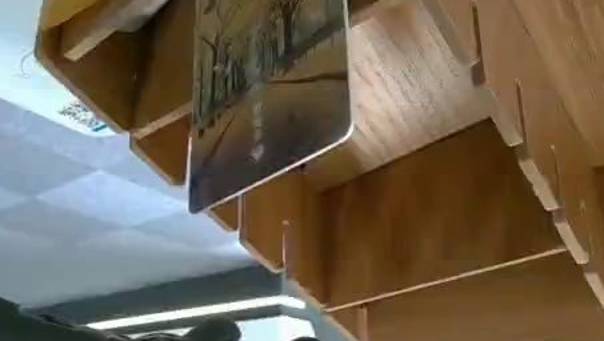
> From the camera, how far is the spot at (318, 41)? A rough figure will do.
It's 12 cm away.
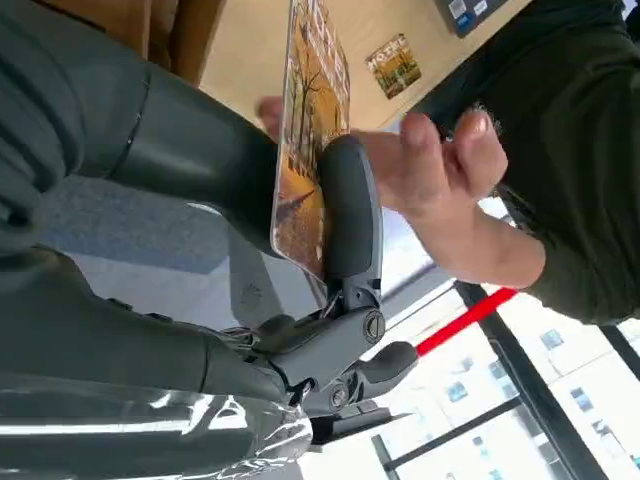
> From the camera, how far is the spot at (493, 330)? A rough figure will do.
It's 310 cm away.
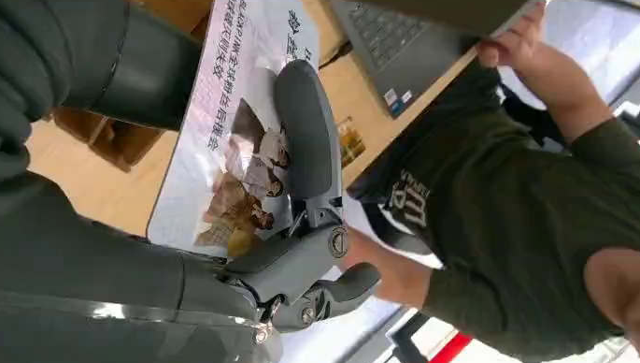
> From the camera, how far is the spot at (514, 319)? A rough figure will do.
It's 69 cm away.
